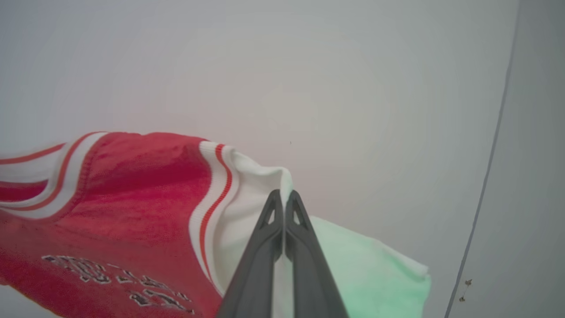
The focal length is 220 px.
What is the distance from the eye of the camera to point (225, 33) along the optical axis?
24.7 cm

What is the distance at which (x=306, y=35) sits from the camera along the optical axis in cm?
25.1

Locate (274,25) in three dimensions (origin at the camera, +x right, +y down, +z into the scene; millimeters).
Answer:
(-8, -153, 248)

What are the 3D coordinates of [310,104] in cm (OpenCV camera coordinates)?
(3.5, -6.7, 26.5)

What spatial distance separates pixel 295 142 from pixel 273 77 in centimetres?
8.2

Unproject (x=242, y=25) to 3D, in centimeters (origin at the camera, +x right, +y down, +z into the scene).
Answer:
(-4.4, -15.3, 24.6)

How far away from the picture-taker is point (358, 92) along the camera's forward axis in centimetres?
26.5

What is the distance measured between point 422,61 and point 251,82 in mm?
213

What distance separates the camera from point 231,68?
0.832 ft

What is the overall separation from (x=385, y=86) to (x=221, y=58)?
20.0 centimetres

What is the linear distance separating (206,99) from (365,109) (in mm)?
193

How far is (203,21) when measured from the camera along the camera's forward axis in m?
0.24

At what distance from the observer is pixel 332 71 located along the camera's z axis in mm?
259

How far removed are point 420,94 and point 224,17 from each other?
254mm

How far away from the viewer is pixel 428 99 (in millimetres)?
273

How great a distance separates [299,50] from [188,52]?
128 millimetres

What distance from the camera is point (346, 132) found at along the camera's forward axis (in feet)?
0.90

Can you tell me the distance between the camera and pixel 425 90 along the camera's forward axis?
27.1 cm
